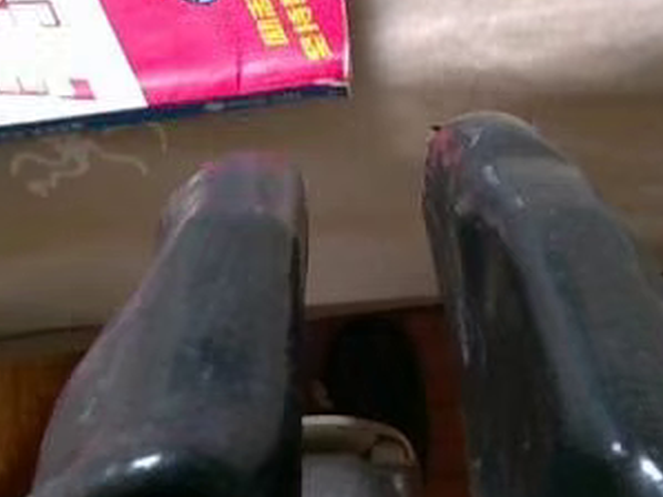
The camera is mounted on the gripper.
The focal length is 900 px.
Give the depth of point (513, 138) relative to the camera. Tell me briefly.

Estimated at 88 millimeters.

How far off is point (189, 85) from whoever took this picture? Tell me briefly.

Close to 227 millimeters.

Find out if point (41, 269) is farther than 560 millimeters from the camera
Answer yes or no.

no

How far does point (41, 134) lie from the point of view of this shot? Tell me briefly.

It's about 236 millimeters away.

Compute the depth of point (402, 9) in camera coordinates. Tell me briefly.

Close to 221 millimeters.

